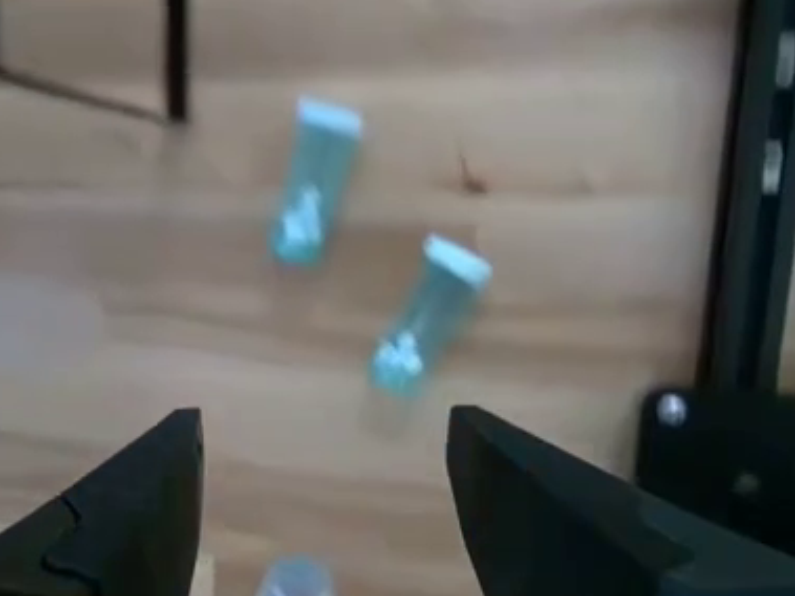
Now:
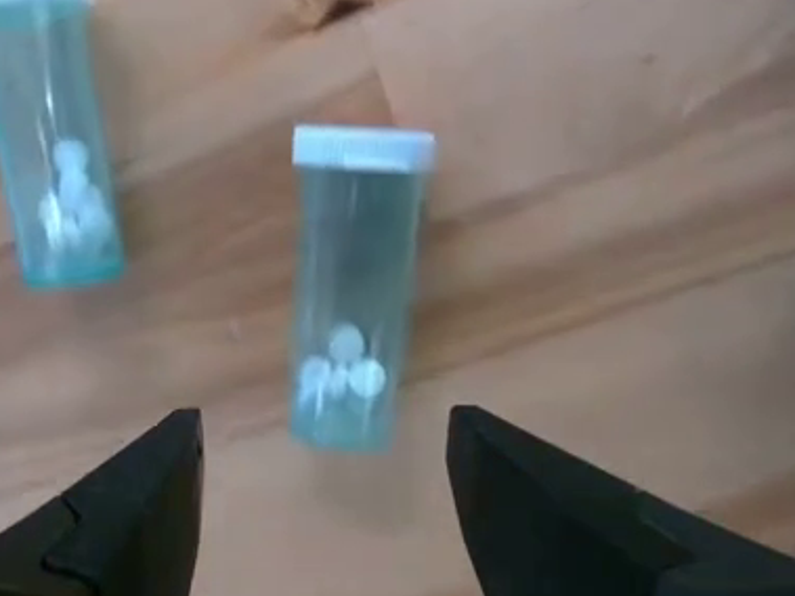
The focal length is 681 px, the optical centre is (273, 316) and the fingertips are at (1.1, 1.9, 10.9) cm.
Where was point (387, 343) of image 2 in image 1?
[428, 351]
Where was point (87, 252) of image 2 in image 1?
[305, 248]
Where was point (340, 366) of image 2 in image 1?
[400, 353]
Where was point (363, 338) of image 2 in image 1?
[416, 345]
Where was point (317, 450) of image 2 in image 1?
[371, 388]
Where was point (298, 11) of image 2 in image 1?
[456, 181]
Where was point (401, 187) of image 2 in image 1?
[469, 286]
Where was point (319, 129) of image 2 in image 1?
[442, 241]
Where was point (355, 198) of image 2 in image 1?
[445, 279]
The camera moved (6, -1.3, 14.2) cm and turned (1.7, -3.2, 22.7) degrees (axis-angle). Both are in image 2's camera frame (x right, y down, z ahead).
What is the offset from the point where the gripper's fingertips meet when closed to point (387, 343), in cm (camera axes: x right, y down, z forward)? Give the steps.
In image 1: (428, 351)
Lens distortion: small
With the camera's turn undone = (428, 351) rotated by (-1.7, 3.2, -22.7) degrees = (473, 300)
Shift in x = 473 - 387 = 86 px
Pixels from centre = 473 - 273 = 200 px
Depth = (focal length * move right - pixels from centre * move ahead) / shift = (681 * 6 - 200 * 14.2) / 86 = (4086 - 2840) / 86 = 1246 / 86 = 14.5 cm
Right of the camera = (x - centre x) * depth / focal length = (387 - 273) * 14.5 / 681 = 2.4 cm
Down from the camera = (y - centre y) * depth / focal length = (343 - 316) * 14.5 / 681 = 0.6 cm
Offset = (right, down, depth) - fingertips = (2.4, 0.6, 14.5) - (1.1, 1.9, 10.9) = (1.3, -1.3, 3.6) cm
Is that point where the fingertips would close? no
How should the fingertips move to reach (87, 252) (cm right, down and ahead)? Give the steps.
In image 1: (305, 248)
Lens distortion: small
With the camera's turn undone = (305, 248) rotated by (-1.7, 3.2, -22.7) degrees = (317, 253)
Shift in x = 317 - 87 = 230 px
Pixels from centre = 317 - 273 = 44 px
Depth = (focal length * move right - pixels from centre * move ahead) / shift = (681 * 6 - 44 * 14.2) / 230 = (4086 - 624.8) / 230 = 3461.2 / 230 = 15.0 cm
Right of the camera = (x - centre x) * depth / focal length = (87 - 273) * 15.0 / 681 = -4.1 cm
Down from the camera = (y - centre y) * depth / focal length = (252 - 316) * 15.0 / 681 = -1.4 cm
Offset = (right, down, depth) - fingertips = (-4.1, -1.4, 15.0) - (1.1, 1.9, 10.9) = (-5.2, -3.3, 4.1) cm
Is that point where the fingertips would close? no
